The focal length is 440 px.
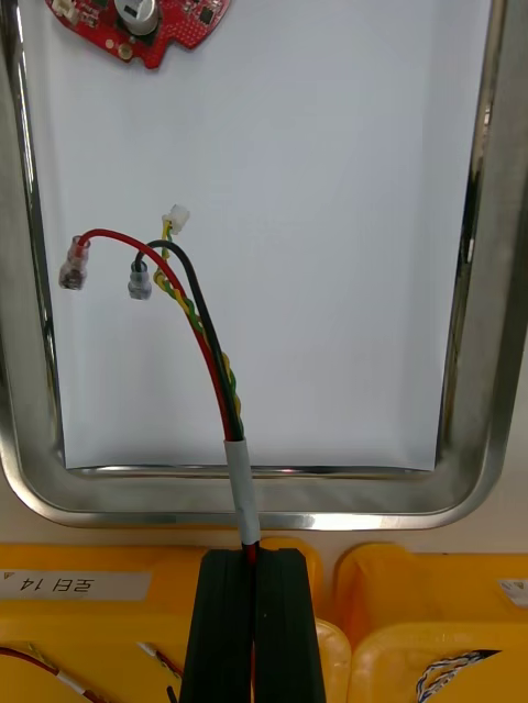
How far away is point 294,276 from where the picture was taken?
0.733ft

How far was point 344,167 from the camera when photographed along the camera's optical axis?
209 mm

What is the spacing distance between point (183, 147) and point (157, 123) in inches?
0.62

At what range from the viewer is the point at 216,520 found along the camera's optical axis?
22.9 cm

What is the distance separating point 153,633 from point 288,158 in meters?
0.238

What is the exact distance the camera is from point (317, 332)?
0.231m

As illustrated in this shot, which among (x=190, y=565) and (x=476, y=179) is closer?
(x=476, y=179)

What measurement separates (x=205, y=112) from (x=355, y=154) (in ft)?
0.243

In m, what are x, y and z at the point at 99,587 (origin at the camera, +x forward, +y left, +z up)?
(0.236, 0.085, -0.130)

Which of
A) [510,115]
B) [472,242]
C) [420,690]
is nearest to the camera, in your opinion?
[510,115]

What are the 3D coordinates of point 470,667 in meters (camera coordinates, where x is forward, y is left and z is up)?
(0.296, -0.149, -0.219)

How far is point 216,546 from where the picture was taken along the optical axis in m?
0.270

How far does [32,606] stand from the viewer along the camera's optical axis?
0.216 metres

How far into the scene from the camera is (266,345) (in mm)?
233

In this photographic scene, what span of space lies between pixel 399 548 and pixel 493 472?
85 mm

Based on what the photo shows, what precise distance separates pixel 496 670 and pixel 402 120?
35.7 cm

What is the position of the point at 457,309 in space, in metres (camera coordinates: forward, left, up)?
(0.227, -0.106, 0.022)

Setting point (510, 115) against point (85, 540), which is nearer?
point (510, 115)

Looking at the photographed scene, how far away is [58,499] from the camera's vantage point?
9.09 inches

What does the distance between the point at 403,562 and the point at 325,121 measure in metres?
0.250

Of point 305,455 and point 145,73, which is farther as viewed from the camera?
point 305,455

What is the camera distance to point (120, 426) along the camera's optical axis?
246 millimetres

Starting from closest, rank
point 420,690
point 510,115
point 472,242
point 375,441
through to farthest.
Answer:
point 510,115 → point 472,242 → point 375,441 → point 420,690
